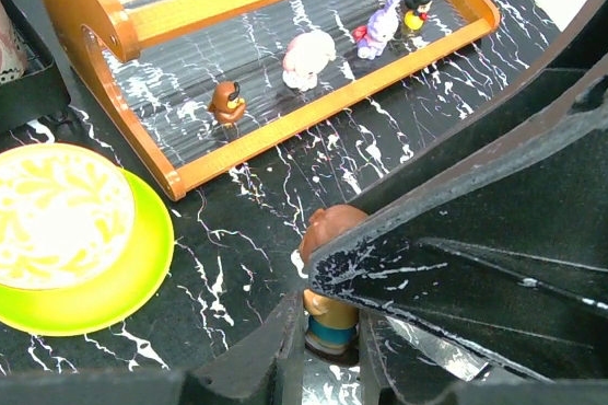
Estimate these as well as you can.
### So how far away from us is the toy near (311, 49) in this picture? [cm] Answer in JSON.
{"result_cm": 40.5}

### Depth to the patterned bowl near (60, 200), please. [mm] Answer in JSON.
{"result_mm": 346}

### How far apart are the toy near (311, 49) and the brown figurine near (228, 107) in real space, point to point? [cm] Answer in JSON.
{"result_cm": 9.9}

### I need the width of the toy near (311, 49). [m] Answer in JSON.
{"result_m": 0.039}

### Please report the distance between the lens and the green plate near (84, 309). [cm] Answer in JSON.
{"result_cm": 33.5}

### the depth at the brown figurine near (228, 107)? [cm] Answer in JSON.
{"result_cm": 38.2}

